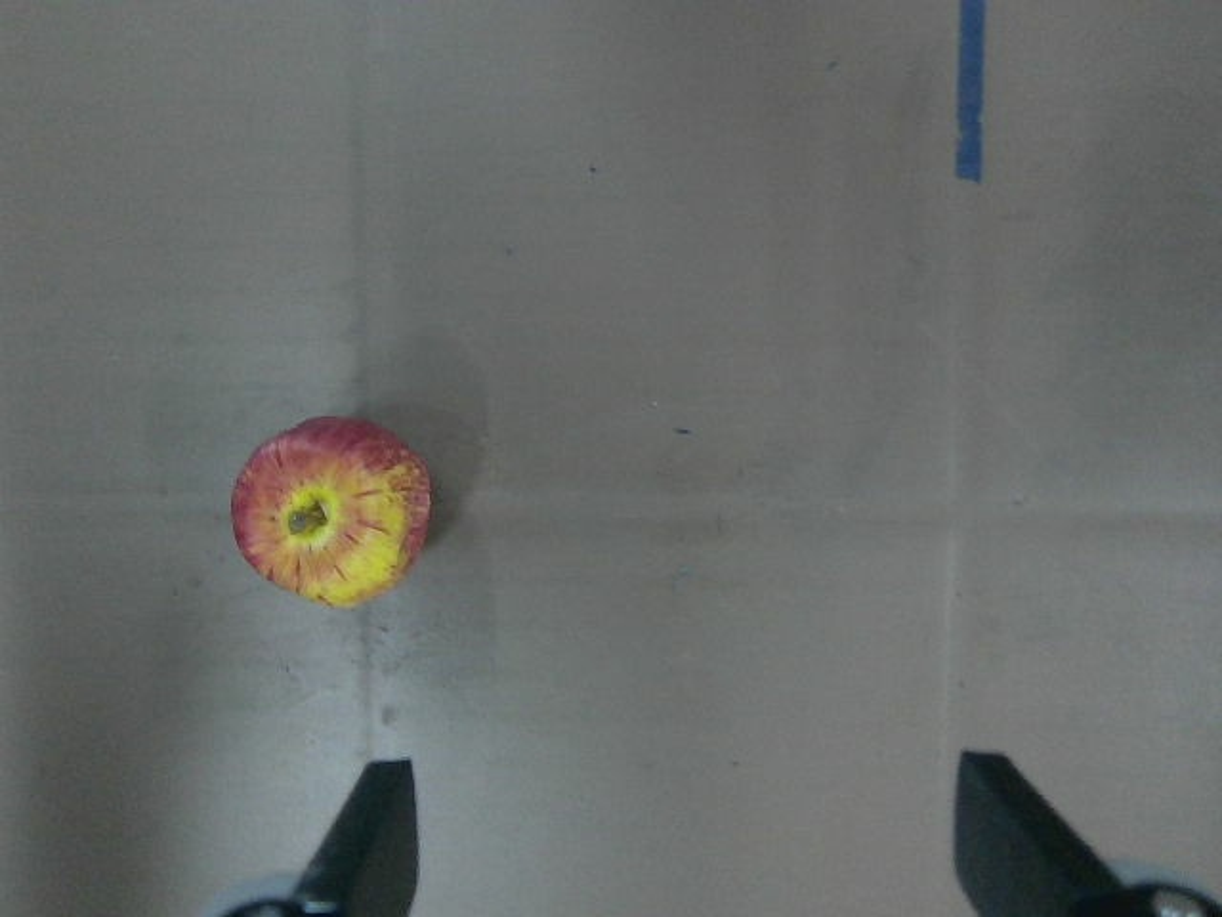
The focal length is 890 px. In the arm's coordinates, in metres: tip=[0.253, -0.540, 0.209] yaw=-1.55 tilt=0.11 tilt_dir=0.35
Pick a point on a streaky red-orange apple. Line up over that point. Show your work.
Streaky red-orange apple: at (333, 497)
Spot straight below the gripper: (668, 600)
Error right in the picture ≈ -0.118 m
Error up in the picture ≈ 0.048 m
Picture right, in the arm's axes = (cos(yaw), sin(yaw)) = (cos(-1.55), sin(-1.55)) = (0.021, -1.000)
Picture up, in the arm's axes = (-sin(yaw), cos(yaw)) = (1.000, 0.021)
Move = error right × picture right + error up × picture up = -0.118 × (0.021, -1.000) + 0.048 × (1.000, 0.021) = (0.046, 0.119) m
Target = tip + move = (0.253, -0.540) + (0.046, 0.119) = (0.299, -0.421) m
Length of the move = √(0.046² + 0.119²) = 0.128 m
Already lined up (within 0.02 m)? 0.128 ≥ 0.02, so no
